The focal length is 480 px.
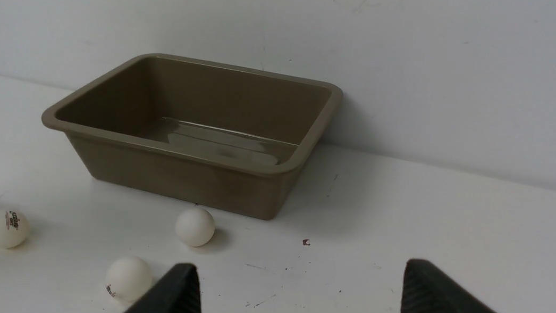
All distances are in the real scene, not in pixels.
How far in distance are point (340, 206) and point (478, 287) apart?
17.4 cm

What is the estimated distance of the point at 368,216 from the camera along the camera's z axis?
1.836ft

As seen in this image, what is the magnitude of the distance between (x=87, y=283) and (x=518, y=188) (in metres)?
0.516

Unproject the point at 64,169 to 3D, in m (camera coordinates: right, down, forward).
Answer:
(-0.275, 0.016, 0.631)

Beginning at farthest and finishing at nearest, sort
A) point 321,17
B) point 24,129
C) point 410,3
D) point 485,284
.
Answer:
point 24,129
point 321,17
point 410,3
point 485,284

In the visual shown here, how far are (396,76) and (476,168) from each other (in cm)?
16.7

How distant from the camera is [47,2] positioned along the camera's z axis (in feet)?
2.469

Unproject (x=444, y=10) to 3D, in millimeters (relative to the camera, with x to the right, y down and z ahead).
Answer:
(191, -167, 558)

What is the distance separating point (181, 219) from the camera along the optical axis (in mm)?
503

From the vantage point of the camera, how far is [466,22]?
556mm

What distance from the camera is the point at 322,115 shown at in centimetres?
57.2

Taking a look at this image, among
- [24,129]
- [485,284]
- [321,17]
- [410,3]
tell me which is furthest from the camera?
[24,129]

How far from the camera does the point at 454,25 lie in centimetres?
56.2

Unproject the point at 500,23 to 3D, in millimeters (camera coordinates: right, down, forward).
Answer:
(250, -149, 543)

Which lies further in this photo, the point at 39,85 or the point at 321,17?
the point at 39,85

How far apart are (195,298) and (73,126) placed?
18.75 inches

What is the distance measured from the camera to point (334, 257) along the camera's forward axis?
50.2cm

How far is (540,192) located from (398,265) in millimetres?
245

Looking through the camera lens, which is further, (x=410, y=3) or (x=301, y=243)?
(x=410, y=3)

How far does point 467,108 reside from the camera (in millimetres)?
607

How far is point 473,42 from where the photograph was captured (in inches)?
22.20

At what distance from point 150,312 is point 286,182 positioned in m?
0.420

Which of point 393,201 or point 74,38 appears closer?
point 393,201
